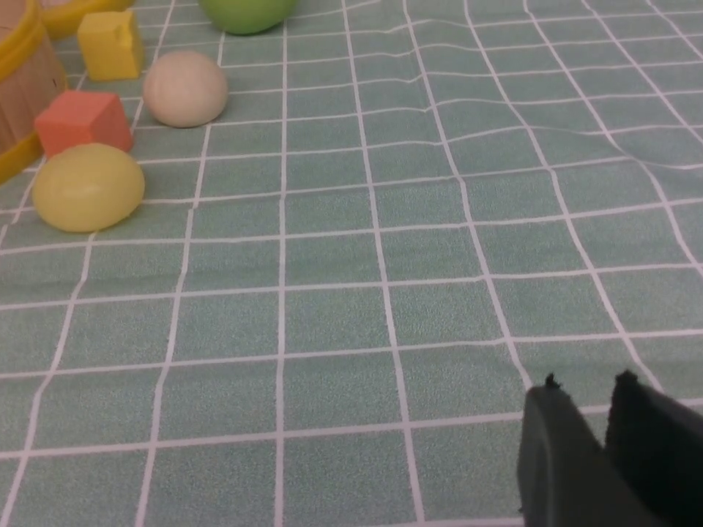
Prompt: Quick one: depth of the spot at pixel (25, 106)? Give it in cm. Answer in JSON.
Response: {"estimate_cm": 38}

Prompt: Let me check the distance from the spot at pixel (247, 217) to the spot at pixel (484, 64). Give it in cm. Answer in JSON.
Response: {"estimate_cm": 21}

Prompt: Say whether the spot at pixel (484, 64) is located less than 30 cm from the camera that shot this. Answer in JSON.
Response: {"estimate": false}

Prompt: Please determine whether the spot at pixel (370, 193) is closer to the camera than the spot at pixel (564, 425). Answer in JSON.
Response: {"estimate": false}

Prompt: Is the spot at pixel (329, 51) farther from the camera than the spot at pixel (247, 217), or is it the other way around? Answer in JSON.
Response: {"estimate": "spot at pixel (329, 51)"}

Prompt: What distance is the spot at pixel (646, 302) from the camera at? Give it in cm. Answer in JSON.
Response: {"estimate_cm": 30}

